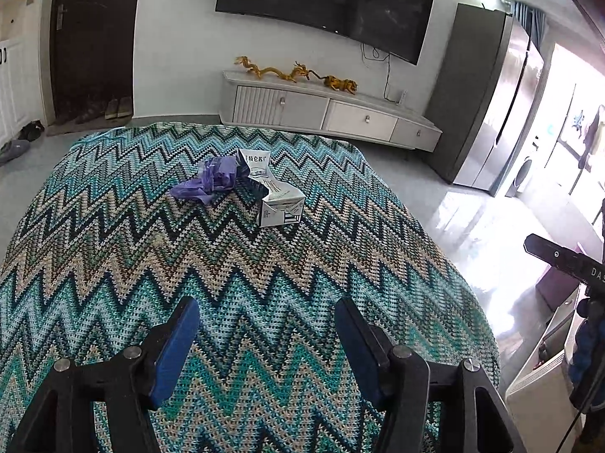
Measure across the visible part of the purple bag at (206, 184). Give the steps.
True size ≈ 7.4 cm
Endpoints: (189, 199), (236, 161)
Size in pixels = sqrt((236 - 189)^2 + (199 - 161)^2) = 60 px
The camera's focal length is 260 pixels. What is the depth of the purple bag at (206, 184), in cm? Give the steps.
Distance = focal length * true size / size in pixels = 260 * 7.4 / 60 = 32.1 cm
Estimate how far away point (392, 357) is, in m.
0.070
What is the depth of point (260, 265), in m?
0.262
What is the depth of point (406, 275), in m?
0.286
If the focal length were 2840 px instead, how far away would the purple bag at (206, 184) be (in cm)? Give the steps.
Distance = focal length * true size / size in pixels = 2840 * 7.4 / 60 = 350.3 cm
